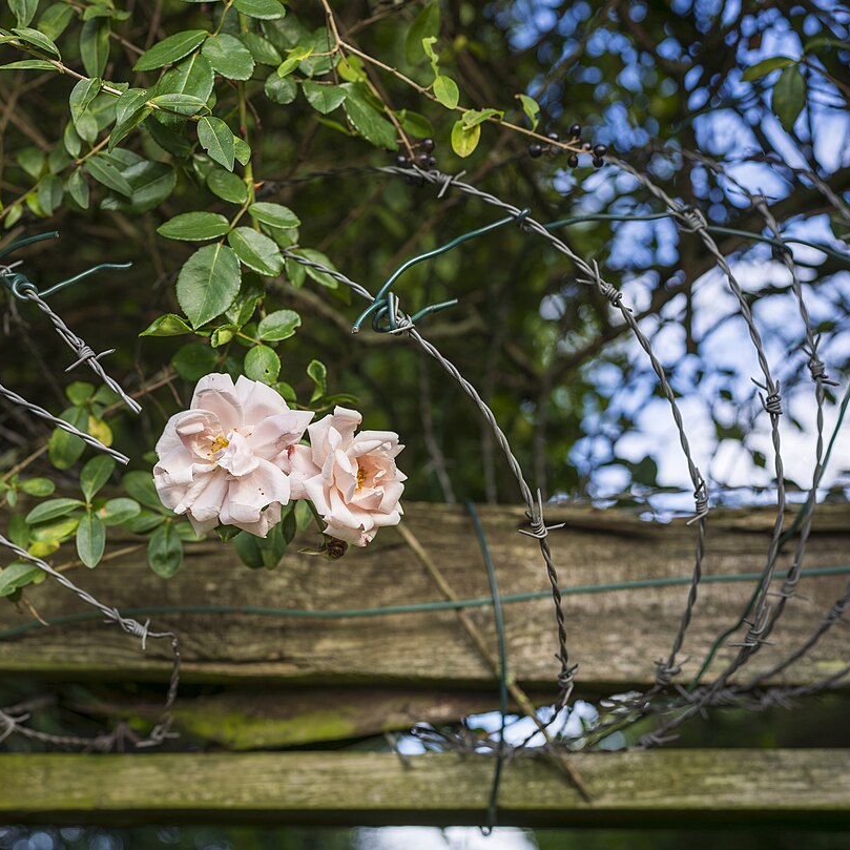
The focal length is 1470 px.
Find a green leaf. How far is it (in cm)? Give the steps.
Pixel: (208, 283)
Endpoints: (190, 325), (226, 245)
Span in pixels = √((226 - 190)² + (325 - 245)²) = 88 px
True span ≈ 4.2 cm
Depth = focal length · true span / span in pixels = 1470 · 4.2 / 88 = 70.2 cm
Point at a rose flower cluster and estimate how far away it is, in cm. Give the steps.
Pixel: (275, 462)
Endpoints: (160, 441), (405, 488)
Span in pixels = √((405 - 160)² + (488 - 441)²) = 249 px
True span ≈ 11.2 cm
Depth = focal length · true span / span in pixels = 1470 · 11.2 / 249 = 66.1 cm
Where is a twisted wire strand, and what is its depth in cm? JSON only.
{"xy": [6, 393], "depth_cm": 70.2}
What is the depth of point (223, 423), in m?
0.67
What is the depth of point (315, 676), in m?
0.89
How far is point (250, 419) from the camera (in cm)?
66.5
